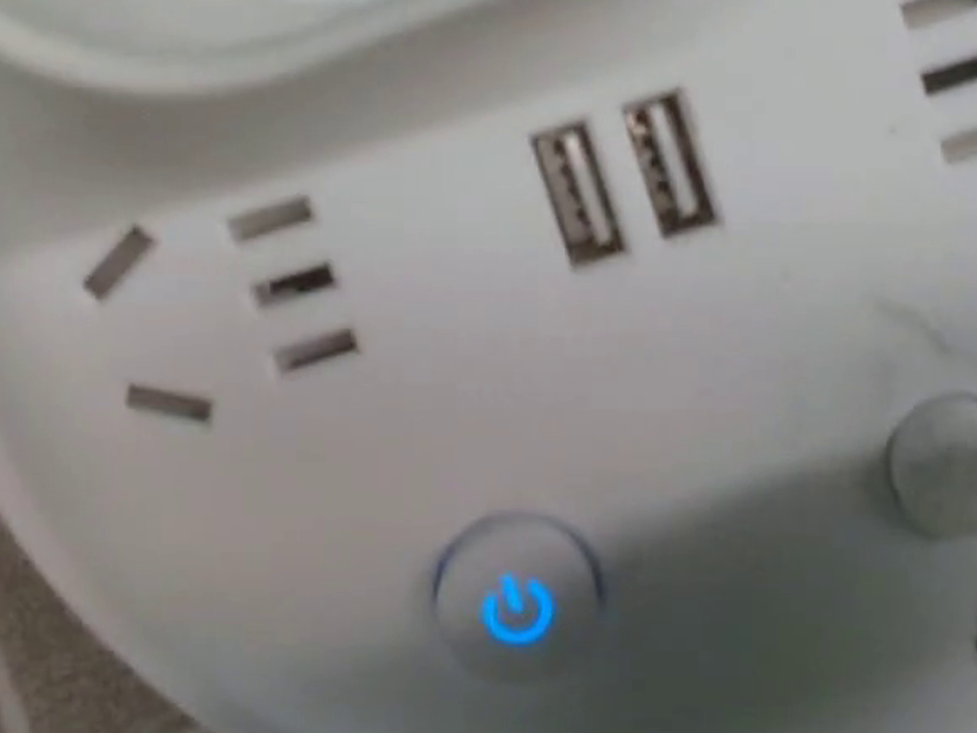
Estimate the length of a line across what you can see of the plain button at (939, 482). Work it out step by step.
Physical span ≈ 1.4 cm
Endpoints: (924, 535), (966, 395)
Apparent span = sqrt((966 - 924)^2 + (535 - 395)^2) = 146 px
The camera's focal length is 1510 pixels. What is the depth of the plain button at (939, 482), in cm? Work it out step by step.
Depth = focal length * physical span / apparent span = 1510 * 1.4 / 146 = 14.5 cm
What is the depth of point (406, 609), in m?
0.143
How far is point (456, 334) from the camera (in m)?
0.140
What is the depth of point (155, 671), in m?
0.145
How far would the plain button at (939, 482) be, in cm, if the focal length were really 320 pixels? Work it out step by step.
Depth = focal length * physical span / apparent span = 320 * 1.4 / 146 = 3.1 cm
